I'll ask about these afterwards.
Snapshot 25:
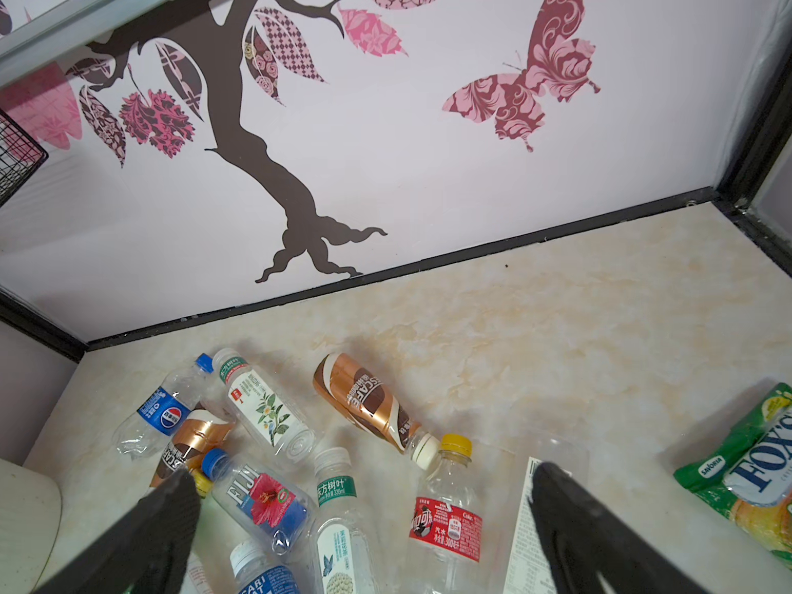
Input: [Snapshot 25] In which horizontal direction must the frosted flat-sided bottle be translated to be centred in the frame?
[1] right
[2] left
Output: [1] right
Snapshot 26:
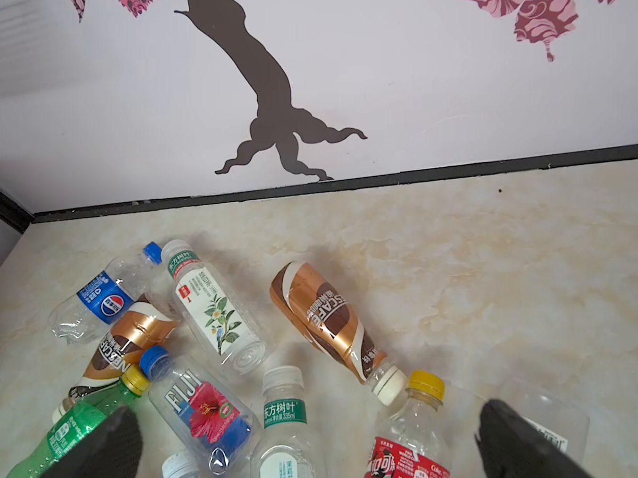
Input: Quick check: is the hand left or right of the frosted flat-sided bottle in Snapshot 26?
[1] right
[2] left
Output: [1] right
